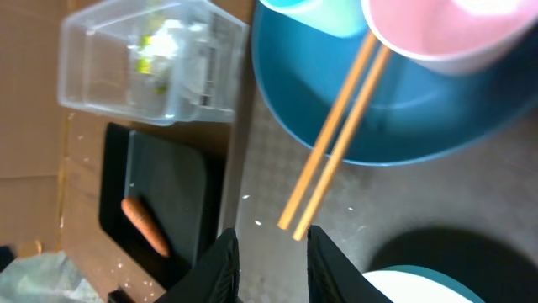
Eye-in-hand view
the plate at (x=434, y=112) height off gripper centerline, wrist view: up: 1.7 cm
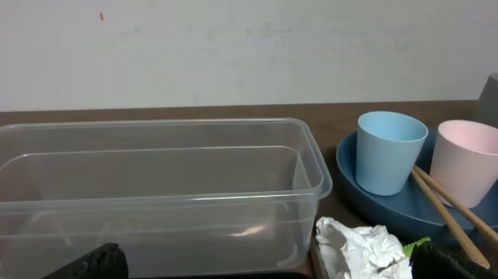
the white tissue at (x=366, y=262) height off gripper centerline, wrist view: down: 11.2 cm
